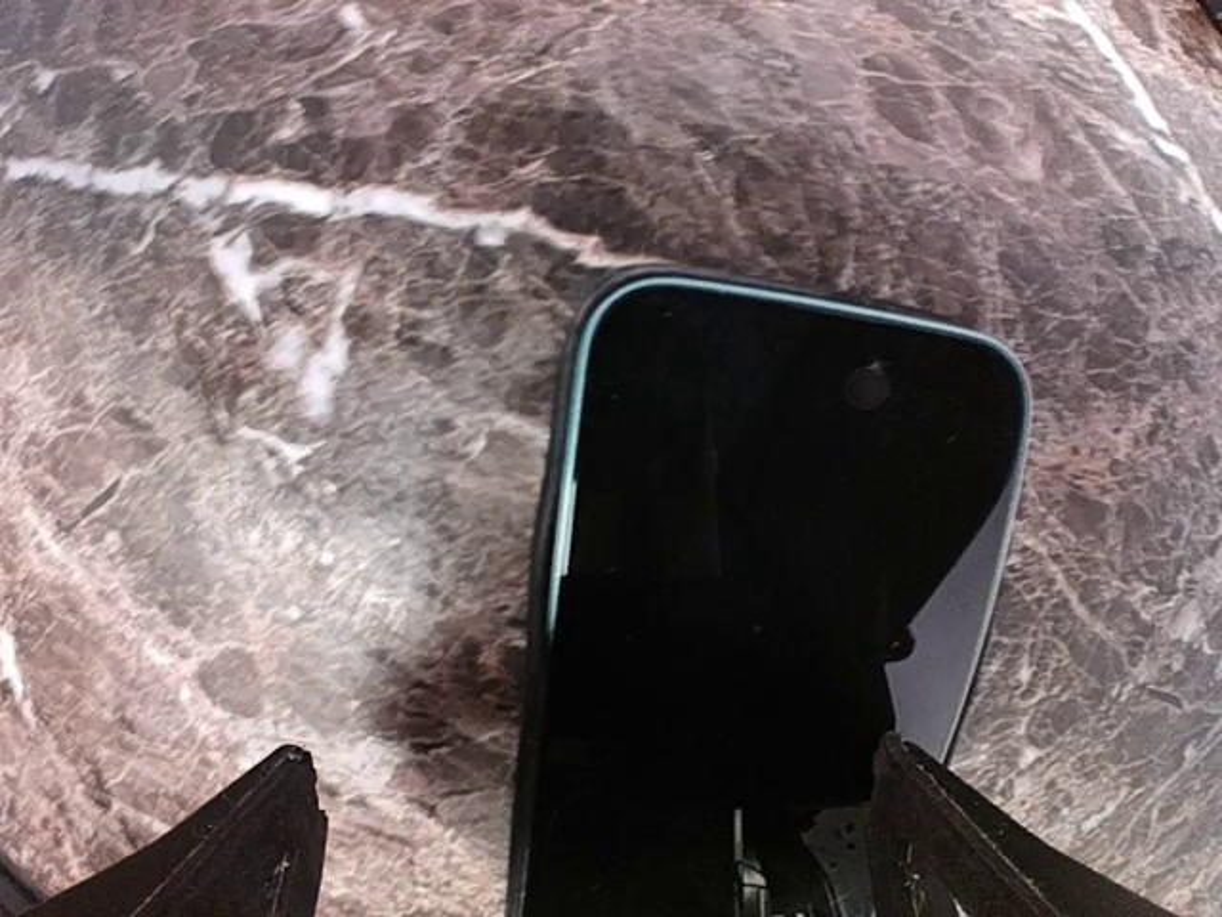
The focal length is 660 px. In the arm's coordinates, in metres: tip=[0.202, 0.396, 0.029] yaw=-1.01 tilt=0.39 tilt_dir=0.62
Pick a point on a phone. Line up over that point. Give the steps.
Phone: pixel (778, 505)
Spot straight below the gripper: (596, 775)
Offset right in the image ≈ 0.026 m
Offset up in the image ≈ 0.045 m
Image right, in the arm's axes = (cos(yaw), sin(yaw)) = (cos(-1.01), sin(-1.01)) = (0.532, -0.847)
Image up, in the arm's axes = (-sin(yaw), cos(yaw)) = (0.847, 0.532)
Move = offset right × image right + offset up × image up = 0.026 × (0.532, -0.847) + 0.045 × (0.847, 0.532) = (0.052, 0.002) m
Goal = tip + move = (0.202, 0.396) + (0.052, 0.002) = (0.254, 0.398) m
Length of the move = √(0.052² + 0.002²) = 0.052 m
Lined up already (within 0.02 m)? 0.052 ≥ 0.02, so no
